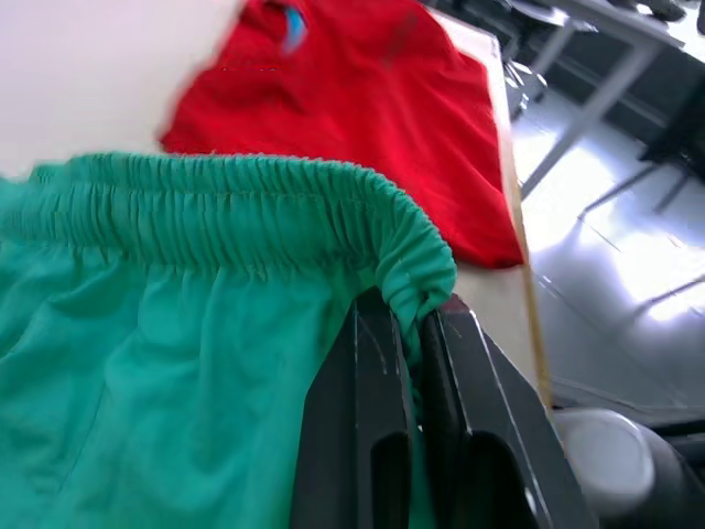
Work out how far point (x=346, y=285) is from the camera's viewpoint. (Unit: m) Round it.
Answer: 0.10
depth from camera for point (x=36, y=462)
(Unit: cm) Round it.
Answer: 10
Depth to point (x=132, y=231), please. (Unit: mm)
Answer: 113
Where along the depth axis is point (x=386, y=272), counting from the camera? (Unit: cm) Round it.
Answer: 8
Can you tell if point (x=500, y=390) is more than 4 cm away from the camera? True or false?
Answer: true
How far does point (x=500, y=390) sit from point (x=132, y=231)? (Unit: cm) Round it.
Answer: 10
